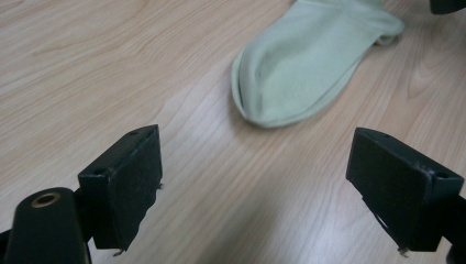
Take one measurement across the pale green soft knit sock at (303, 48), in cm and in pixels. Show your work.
Real size ≈ 7.3 cm
Endpoints: (277, 21), (341, 89)
Size in pixels = sqrt((341 - 277)^2 + (89 - 21)^2) = 93 px
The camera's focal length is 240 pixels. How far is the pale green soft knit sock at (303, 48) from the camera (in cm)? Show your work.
Depth = focal length * real size / size in pixels = 240 * 7.3 / 93 = 18.8 cm
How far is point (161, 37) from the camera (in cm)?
18.9
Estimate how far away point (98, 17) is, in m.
0.192
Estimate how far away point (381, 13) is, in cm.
23.3
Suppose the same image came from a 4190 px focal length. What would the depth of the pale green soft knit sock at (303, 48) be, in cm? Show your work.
Depth = focal length * real size / size in pixels = 4190 * 7.3 / 93 = 328.9 cm
